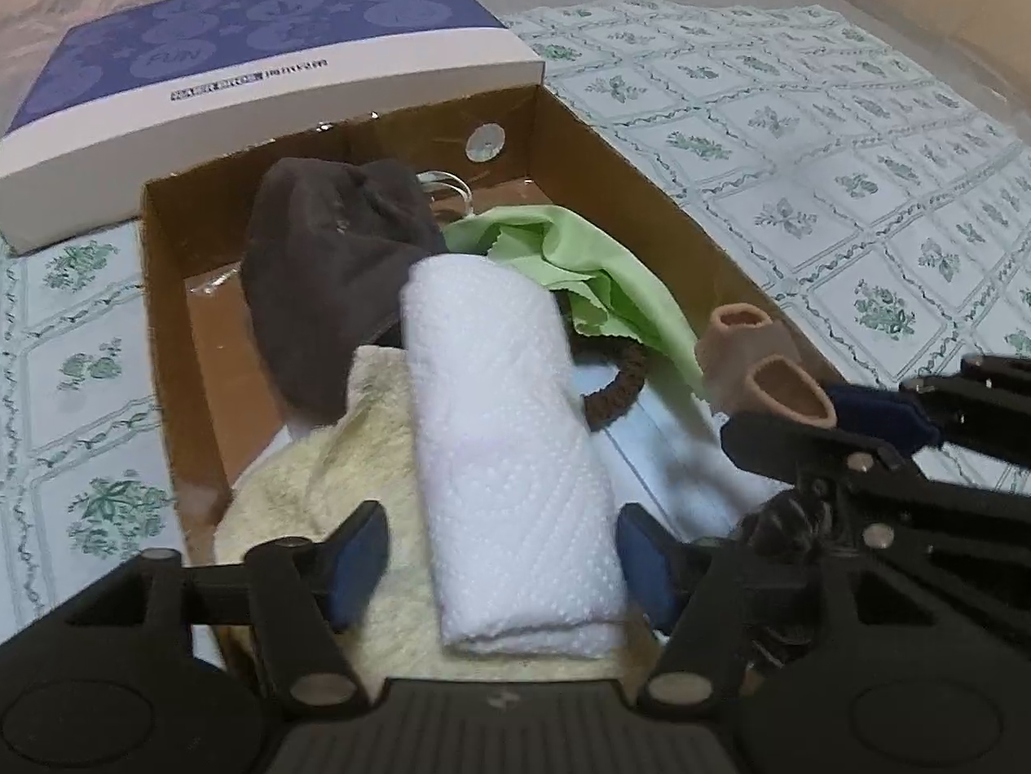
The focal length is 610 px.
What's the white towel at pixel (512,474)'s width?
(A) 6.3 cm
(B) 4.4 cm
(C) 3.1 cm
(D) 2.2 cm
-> B
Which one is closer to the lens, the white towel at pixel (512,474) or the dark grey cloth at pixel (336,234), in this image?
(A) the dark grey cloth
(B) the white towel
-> B
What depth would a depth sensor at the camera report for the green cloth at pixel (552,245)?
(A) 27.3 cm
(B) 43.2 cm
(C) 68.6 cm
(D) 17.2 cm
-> A
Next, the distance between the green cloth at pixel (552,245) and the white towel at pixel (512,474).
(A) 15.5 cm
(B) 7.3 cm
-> A
